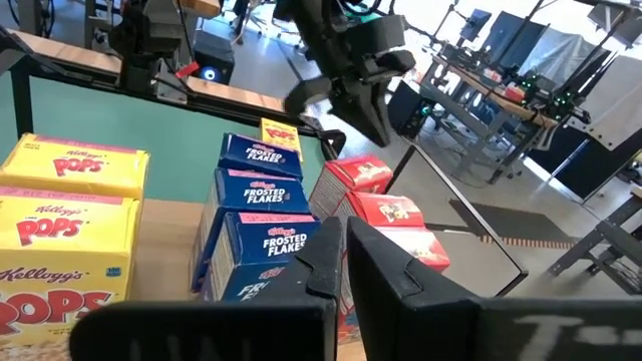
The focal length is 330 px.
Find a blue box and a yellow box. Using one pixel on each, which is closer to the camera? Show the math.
Blue box: at (248, 154), depth ~ 27.4 cm
Yellow box: at (50, 163), depth ~ 18.4 cm
Compare the depths: 18.4 < 27.4
Answer: yellow box
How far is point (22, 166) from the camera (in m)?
0.175
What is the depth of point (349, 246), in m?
0.093
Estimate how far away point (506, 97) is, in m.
3.030
